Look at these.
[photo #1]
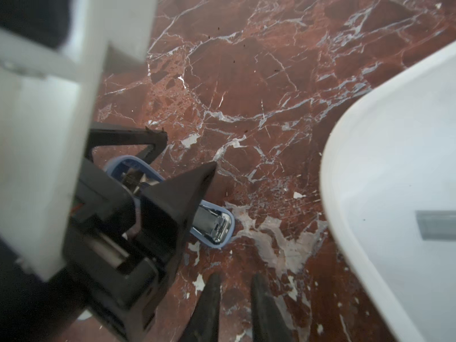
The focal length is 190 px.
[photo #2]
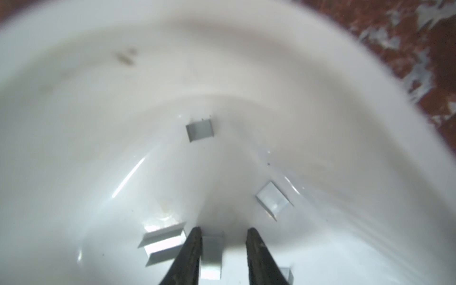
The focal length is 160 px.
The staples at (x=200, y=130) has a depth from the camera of eighty-nine millimetres.
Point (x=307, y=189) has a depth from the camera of ninety-five millimetres.
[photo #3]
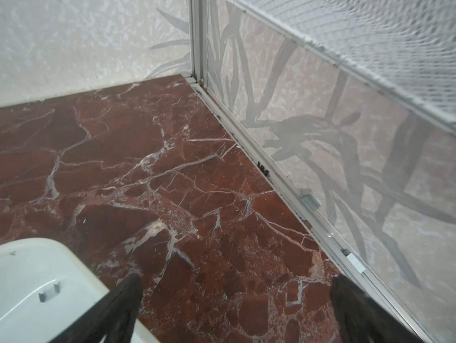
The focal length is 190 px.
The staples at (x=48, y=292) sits one hundred ninety-six millimetres from the camera.
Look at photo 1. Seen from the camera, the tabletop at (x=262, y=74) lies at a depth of two hundred five millimetres.
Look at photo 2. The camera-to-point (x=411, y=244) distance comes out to one hundred one millimetres.
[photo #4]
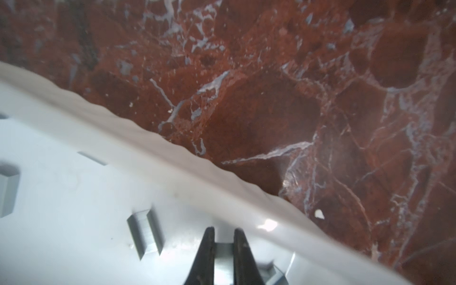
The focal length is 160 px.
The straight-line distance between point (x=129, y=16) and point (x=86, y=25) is twenty-four millimetres.
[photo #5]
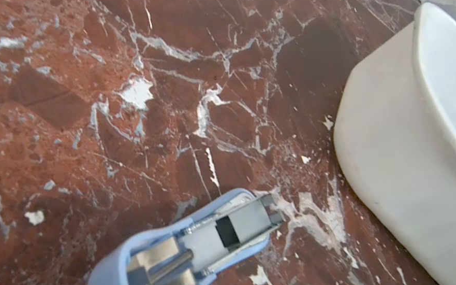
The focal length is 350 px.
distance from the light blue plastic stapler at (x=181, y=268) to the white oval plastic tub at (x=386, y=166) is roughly one hundred fifty-five millimetres
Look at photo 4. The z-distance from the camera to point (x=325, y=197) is one hundred six millimetres.
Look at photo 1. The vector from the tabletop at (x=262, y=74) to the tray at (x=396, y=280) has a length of one hundred ninety-two millimetres.
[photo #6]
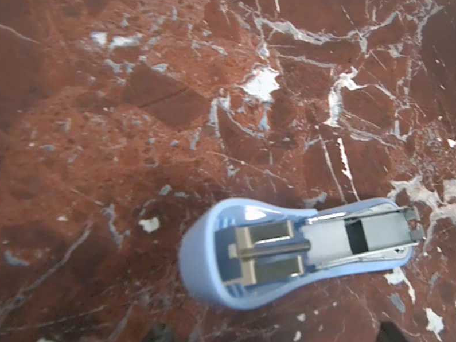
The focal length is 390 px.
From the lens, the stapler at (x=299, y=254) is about one hundred thirty-two millimetres away.
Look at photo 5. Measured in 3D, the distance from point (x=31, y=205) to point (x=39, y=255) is seventeen millimetres.
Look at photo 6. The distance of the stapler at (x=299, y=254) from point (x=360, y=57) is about one hundred twenty-four millimetres.
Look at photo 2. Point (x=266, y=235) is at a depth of ninety-nine millimetres.
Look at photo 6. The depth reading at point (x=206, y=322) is one hundred thirty-nine millimetres.
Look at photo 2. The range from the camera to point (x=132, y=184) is ninety-three millimetres.
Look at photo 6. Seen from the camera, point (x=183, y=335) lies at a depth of one hundred thirty-five millimetres.
